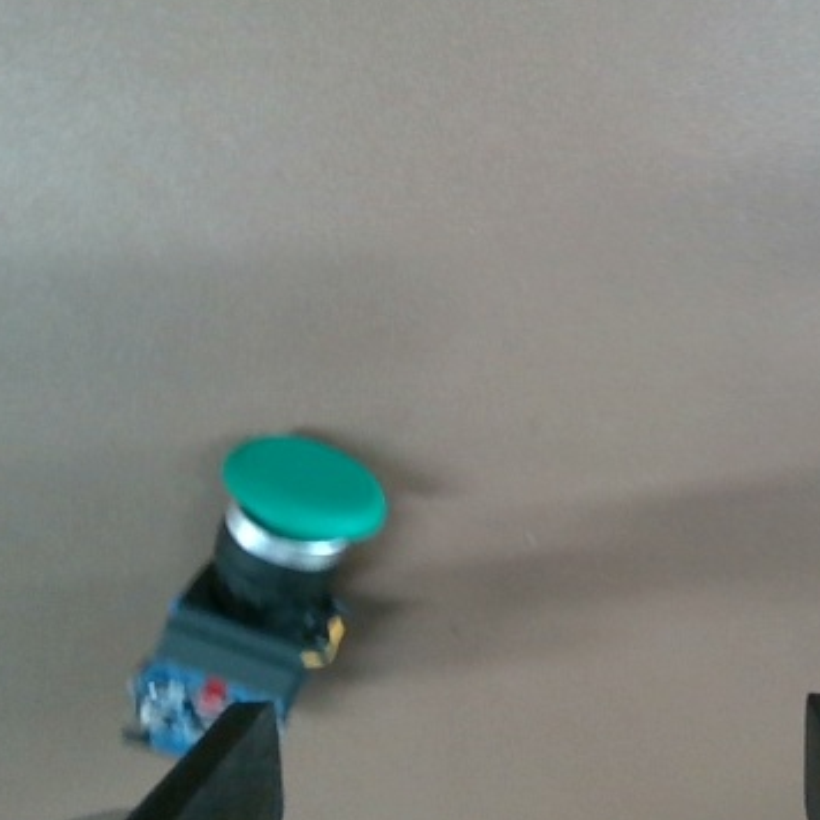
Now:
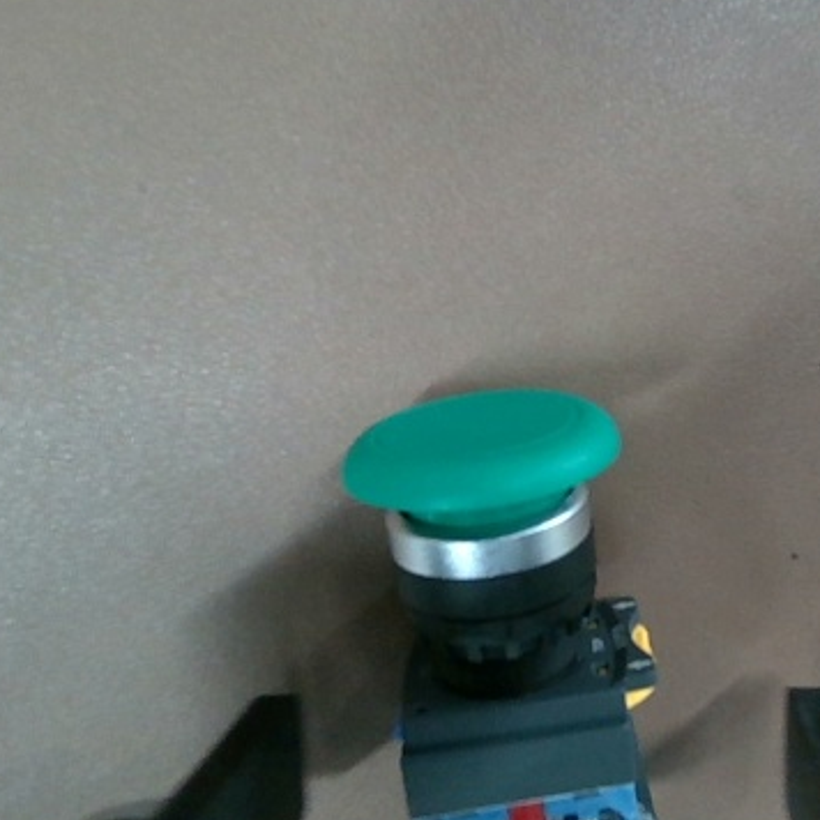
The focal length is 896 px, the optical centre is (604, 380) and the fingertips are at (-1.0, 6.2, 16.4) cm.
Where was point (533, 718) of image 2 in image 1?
[248, 640]
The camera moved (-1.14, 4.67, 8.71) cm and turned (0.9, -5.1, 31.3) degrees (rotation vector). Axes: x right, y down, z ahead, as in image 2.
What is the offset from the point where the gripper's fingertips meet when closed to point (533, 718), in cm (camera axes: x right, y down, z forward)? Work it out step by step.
In image 1: (248, 640)
Lens distortion: too large to triangulate
Depth ≈ 12.7 cm
Right of the camera = (x − centre x) × depth ÷ focal length = (533 − 604) × 12.7 ÷ 896 = -1.0 cm
Down from the camera = (y − centre y) × depth ÷ focal length = (718 − 380) × 12.7 ÷ 896 = 4.8 cm
Offset = (right, down, depth) − fingertips = (-1.0, 4.8, 12.7) − (-1.0, 6.2, 16.4) = (0.0, -1.4, -3.7) cm
If I closed now, would that point be between the fingertips? maybe
